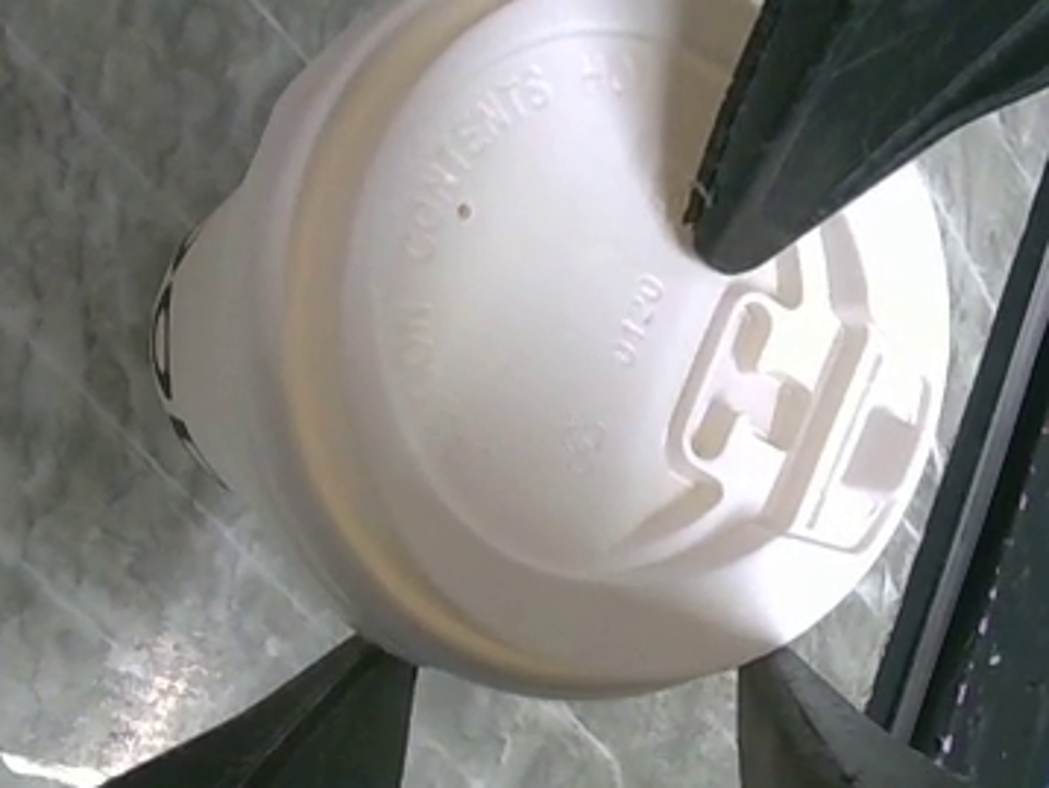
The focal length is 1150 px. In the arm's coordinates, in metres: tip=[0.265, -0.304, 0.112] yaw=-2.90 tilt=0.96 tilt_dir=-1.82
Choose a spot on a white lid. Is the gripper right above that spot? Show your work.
White lid: at (605, 464)
Going straight down, the gripper lands at: (571, 659)
Gap right in the image ≈ -0.010 m (measured parallel to the ground, though from here the point appears right of the landing spot)
Gap up in the image ≈ 0.026 m
Image right, in the arm's axes = (cos(yaw), sin(yaw)) = (cos(-2.90), sin(-2.90)) = (-0.971, -0.239)
Image up, in the arm's axes = (-sin(yaw), cos(yaw)) = (0.239, -0.971)
Move = gap right × image right + gap up × image up = -0.010 × (-0.971, -0.239) + 0.026 × (0.239, -0.971) = (0.016, -0.023) m
Target = tip + move = (0.265, -0.304) + (0.016, -0.023) = (0.281, -0.327) m
Length of the move = √(0.016² + (-0.023)²) = 0.028 m
Lined up (within 0.02 m)? 0.028 ≥ 0.02, so no
